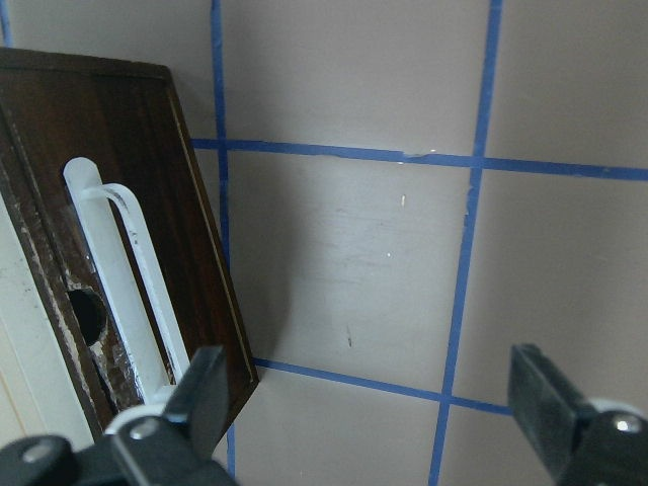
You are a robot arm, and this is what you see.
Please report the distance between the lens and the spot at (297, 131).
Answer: Looking through the camera, the spot at (297, 131) is about 0.429 m away.
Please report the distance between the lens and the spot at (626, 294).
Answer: Looking through the camera, the spot at (626, 294) is about 0.399 m away.
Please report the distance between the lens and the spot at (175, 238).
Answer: Looking through the camera, the spot at (175, 238) is about 0.417 m away.
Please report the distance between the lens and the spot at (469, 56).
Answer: Looking through the camera, the spot at (469, 56) is about 0.376 m away.
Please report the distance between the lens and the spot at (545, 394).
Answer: Looking through the camera, the spot at (545, 394) is about 0.120 m away.
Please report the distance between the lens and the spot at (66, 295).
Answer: Looking through the camera, the spot at (66, 295) is about 0.304 m away.
